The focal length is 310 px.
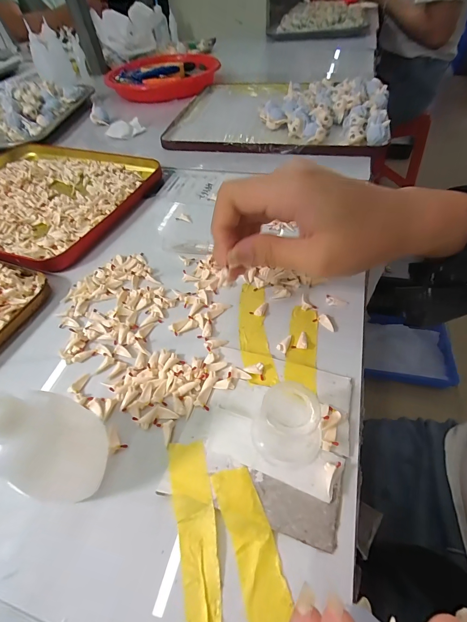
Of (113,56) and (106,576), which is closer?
(106,576)

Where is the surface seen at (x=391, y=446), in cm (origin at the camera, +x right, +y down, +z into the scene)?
(17.1, 14.8, 33.5)

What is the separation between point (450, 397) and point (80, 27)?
1286 millimetres

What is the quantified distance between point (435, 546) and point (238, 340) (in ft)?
0.709

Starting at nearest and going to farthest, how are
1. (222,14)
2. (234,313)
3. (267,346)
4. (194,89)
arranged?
(267,346) → (234,313) → (194,89) → (222,14)

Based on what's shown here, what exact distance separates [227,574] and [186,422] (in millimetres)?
74

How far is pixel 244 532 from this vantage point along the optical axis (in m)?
0.148

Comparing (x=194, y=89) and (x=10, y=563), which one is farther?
(x=194, y=89)

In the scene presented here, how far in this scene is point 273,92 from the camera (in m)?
0.541

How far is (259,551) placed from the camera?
5.67 inches

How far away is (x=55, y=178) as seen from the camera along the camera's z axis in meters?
0.398

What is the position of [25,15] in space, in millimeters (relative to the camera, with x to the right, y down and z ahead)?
(-784, -1115, 1160)

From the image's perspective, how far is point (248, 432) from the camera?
174 millimetres

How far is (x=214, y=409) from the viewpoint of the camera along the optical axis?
18.7 cm

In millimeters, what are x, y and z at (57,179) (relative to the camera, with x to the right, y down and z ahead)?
(-227, -170, 397)

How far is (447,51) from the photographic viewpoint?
39.00 inches

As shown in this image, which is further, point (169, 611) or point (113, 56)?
point (113, 56)

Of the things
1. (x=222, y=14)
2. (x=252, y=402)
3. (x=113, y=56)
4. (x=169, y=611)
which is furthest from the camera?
(x=222, y=14)

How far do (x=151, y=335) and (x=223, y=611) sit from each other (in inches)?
6.29

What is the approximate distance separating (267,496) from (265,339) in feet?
0.320

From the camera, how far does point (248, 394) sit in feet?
0.623

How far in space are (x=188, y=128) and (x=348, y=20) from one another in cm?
65.0

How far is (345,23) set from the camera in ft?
2.522
